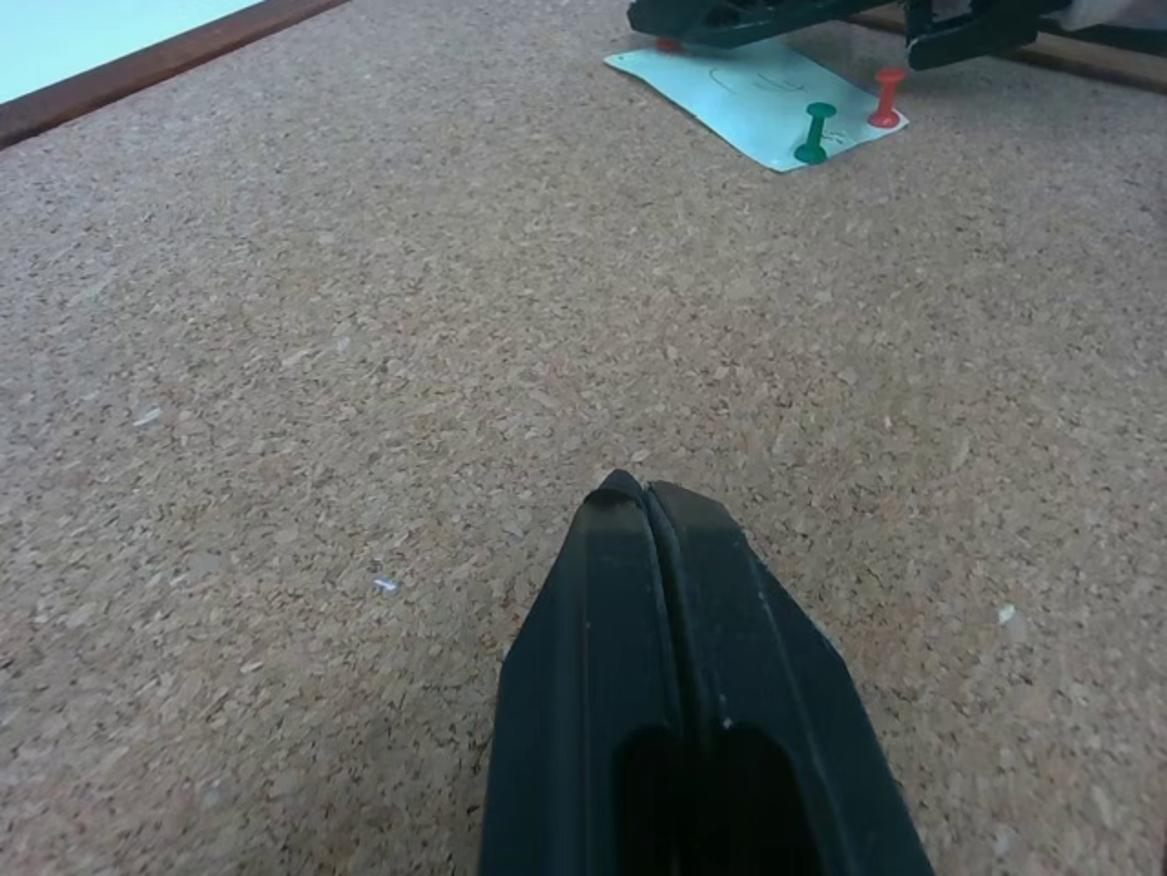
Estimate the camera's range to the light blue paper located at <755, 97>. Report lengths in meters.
0.190 m

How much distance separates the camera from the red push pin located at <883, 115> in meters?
0.182 m

